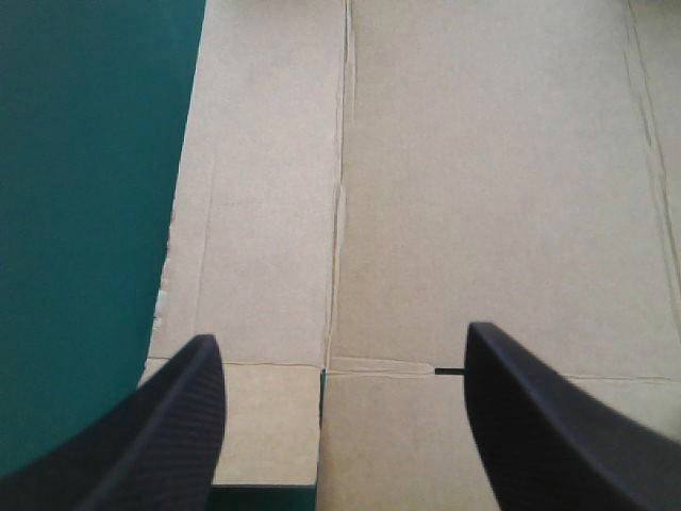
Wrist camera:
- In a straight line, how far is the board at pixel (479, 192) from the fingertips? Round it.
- 0.23 metres.
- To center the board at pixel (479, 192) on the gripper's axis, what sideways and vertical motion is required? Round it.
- Right: 0.09 metres, down: 0.02 metres.
